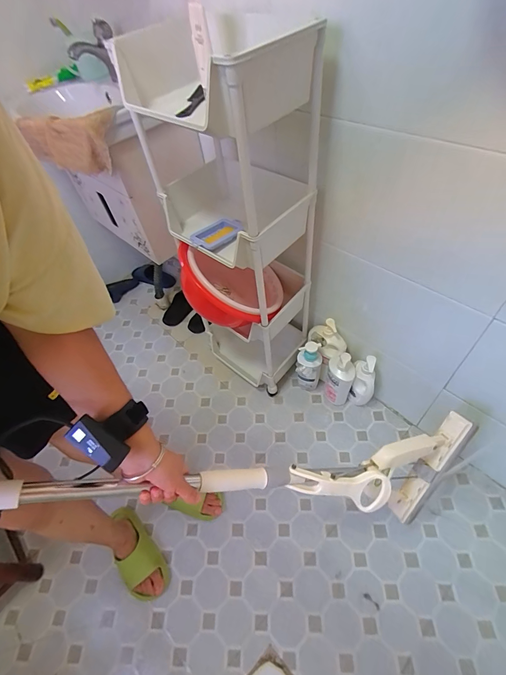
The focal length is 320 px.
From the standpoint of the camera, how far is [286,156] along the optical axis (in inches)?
30.13

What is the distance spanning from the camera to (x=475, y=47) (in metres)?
0.47

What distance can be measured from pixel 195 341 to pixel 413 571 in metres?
1.04

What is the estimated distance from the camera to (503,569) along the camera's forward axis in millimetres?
839

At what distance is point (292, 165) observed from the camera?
773 millimetres

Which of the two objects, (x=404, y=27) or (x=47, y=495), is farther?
(x=404, y=27)

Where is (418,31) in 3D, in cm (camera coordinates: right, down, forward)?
(24.8, -45.9, 48.1)

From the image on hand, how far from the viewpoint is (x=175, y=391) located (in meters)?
1.23

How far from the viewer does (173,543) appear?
37.57 inches

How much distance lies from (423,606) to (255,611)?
0.43 metres

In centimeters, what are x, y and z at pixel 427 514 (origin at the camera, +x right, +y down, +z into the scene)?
(50.9, 51.5, 93.2)

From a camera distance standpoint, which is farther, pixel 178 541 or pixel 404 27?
pixel 178 541

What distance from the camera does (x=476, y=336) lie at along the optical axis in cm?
72.6

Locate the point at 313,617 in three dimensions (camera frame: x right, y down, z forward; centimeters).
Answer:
(15.6, 72.1, 82.5)

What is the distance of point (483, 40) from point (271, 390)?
3.176ft

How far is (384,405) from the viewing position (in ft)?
3.71

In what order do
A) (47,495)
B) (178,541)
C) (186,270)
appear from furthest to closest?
1. (178,541)
2. (186,270)
3. (47,495)

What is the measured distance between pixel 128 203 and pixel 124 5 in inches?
19.50

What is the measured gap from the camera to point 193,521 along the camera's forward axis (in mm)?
976

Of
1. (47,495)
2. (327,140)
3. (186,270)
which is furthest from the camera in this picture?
(186,270)

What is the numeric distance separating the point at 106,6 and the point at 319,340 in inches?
44.41

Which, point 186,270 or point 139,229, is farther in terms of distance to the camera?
point 139,229

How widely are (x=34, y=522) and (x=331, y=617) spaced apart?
0.75 meters
